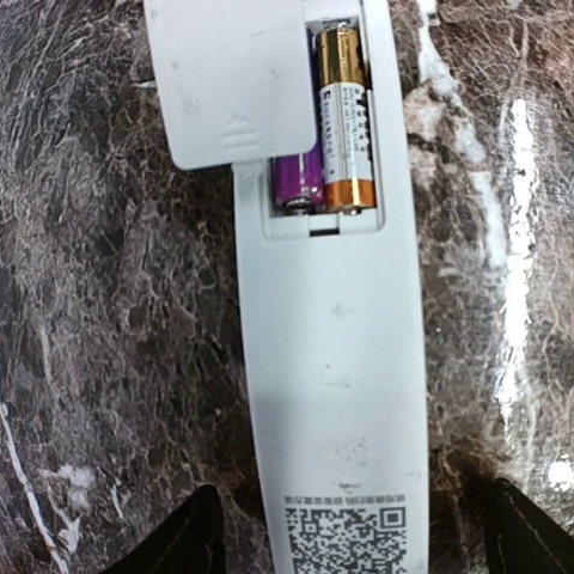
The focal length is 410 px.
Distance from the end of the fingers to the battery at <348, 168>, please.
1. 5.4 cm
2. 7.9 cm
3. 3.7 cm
2
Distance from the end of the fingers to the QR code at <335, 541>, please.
1.7 cm.
